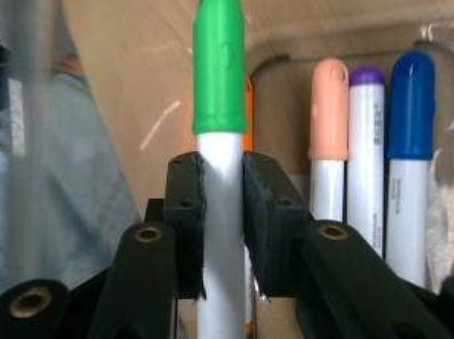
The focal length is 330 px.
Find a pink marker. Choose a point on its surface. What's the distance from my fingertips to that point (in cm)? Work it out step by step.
Where the fingertips would meet: pixel (218, 175), depth ≈ 11.2 cm
Pink marker: pixel (329, 125), depth ≈ 14.9 cm
Forward = object depth − fingertip depth = 14.9 − 11.2 = 3.7 cm
Right of the fingertips ≈ 5.3 cm
Down from the fingertips ≈ -2.0 cm
Total distance = √(forward² + right² + down²) = √(3.7² + 5.3² + (-2.0)²) = 6.8 cm
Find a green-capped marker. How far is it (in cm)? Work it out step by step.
Location: (217, 28)
Edge pixels: (194, 58), (243, 58)
Span in pixels = 243 − 194 = 49 px
Real span ≈ 1.5 cm
Distance = focal length × real span ÷ span in pixels = 330 × 1.5 ÷ 49 = 10.1 cm
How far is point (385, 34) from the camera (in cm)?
16.2
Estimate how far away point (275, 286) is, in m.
0.076
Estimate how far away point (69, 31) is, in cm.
22.1
